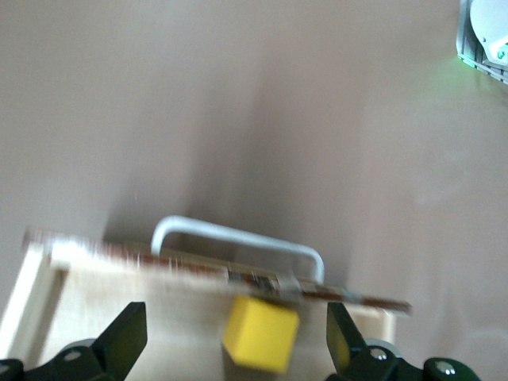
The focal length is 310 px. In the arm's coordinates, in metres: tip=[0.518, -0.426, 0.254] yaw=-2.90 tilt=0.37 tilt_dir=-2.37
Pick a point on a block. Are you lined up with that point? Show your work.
Block: at (261, 334)
Where the gripper would land: (206, 278)
Offset right in the picture ~ 0.046 m
Offset up in the picture ~ -0.050 m
Picture right, in the arm's axes = (cos(yaw), sin(yaw)) = (cos(-2.90), sin(-2.90)) = (-0.971, -0.239)
Picture up, in the arm's axes = (-sin(yaw), cos(yaw)) = (0.239, -0.971)
Move = offset right * picture right + offset up * picture up = 0.046 * (-0.971, -0.239) + (-0.050) * (0.239, -0.971) = (-0.057, 0.038) m
New position = tip + move = (0.518, -0.426) + (-0.057, 0.038) = (0.461, -0.388) m
Length of the move = sqrt((-0.057)**2 + 0.038**2) = 0.069 m
Lined up (within 0.02 m)? 0.069 >= 0.02, so no
